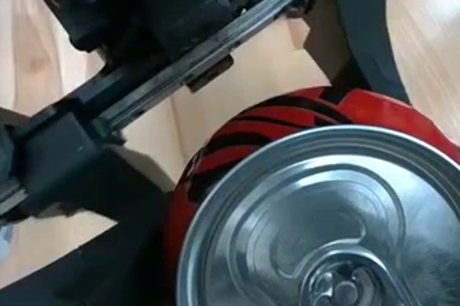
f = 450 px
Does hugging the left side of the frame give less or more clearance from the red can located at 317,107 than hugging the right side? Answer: more
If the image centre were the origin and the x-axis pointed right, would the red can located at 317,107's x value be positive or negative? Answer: positive
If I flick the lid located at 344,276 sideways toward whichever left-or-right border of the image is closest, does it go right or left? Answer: right
